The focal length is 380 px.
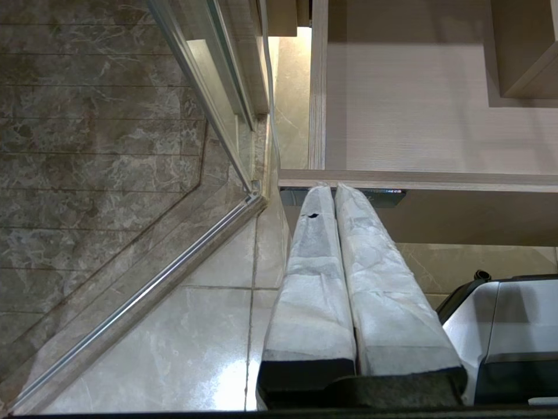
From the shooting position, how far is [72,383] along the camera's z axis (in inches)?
27.26

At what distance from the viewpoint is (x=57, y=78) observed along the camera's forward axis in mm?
865

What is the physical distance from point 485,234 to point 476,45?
31.4cm

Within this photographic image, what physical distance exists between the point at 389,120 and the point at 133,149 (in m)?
0.538

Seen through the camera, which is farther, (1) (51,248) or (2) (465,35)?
(1) (51,248)

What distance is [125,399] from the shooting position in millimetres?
678

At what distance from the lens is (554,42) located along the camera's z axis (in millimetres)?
402

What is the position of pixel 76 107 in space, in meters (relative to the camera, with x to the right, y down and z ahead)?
(-0.441, -0.220, 0.839)

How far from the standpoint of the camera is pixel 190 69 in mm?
356

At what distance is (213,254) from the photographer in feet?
2.451

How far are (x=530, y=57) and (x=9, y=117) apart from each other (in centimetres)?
98.1

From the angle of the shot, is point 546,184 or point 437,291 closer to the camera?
point 546,184

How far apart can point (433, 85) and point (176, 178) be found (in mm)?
511

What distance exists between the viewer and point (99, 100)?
2.757 feet

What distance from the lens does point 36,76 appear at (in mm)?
871

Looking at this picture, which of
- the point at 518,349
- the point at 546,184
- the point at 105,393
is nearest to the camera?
the point at 546,184

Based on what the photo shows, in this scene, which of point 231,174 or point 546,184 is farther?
point 231,174

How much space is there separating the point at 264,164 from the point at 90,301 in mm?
422

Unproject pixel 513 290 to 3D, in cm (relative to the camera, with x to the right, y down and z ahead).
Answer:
(30.1, 10.4, 45.9)

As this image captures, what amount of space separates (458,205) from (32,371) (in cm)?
77.5

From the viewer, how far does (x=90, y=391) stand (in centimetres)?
68.5

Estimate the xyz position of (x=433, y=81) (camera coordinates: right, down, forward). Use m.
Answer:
(0.222, -0.183, 0.527)

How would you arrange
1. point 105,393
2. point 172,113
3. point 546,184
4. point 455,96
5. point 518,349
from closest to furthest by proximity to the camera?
point 546,184, point 518,349, point 455,96, point 105,393, point 172,113
